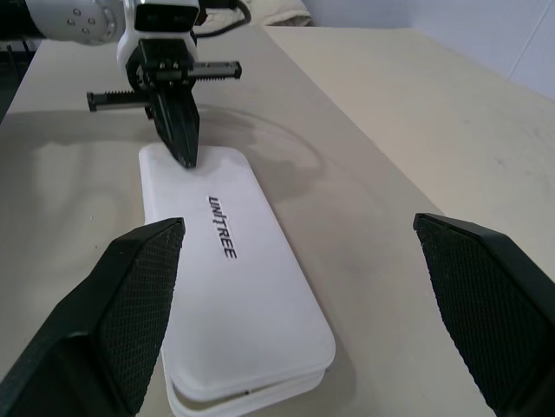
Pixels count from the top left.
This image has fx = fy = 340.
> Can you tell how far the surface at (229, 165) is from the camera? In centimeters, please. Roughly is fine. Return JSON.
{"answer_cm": 30}
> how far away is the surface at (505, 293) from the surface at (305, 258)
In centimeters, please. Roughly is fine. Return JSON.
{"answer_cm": 19}
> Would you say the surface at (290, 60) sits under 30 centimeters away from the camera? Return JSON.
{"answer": false}
